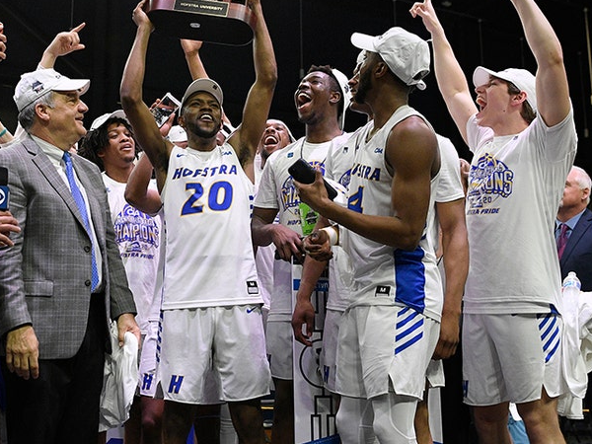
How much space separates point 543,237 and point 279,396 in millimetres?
1302

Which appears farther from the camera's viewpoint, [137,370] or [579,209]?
[579,209]

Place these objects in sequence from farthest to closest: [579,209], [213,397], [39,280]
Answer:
[579,209] → [213,397] → [39,280]

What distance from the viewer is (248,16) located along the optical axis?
11.8 feet

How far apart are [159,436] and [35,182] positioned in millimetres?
1428

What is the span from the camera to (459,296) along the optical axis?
120 inches

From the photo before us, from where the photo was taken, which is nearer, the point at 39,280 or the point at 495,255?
the point at 39,280

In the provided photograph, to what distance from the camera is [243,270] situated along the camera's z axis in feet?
11.3

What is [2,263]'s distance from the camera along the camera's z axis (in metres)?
2.62

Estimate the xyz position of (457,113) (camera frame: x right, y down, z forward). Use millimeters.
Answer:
(776, -525, 4057)

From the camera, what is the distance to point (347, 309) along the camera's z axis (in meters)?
2.89

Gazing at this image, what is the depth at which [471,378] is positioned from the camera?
340 cm

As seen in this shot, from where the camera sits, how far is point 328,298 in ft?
10.7

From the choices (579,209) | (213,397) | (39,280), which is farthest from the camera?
(579,209)

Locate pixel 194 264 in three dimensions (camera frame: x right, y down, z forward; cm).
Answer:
(-42, 18, 337)

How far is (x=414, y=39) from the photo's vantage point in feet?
9.71

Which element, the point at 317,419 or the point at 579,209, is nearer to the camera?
the point at 317,419

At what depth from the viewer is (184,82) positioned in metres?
9.50

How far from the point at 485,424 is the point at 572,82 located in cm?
1172

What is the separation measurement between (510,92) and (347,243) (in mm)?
1234

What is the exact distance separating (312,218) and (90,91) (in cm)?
576

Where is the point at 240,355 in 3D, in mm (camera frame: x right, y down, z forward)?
(-227, 543, 3290)

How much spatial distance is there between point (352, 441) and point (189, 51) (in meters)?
2.10
